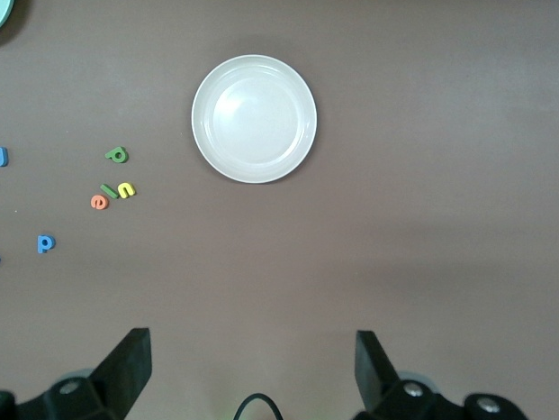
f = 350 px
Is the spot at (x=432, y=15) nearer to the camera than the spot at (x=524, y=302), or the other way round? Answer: the spot at (x=432, y=15)
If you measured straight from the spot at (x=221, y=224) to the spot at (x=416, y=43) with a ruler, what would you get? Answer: 43.5cm
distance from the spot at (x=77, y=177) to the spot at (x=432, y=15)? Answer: 64.1cm
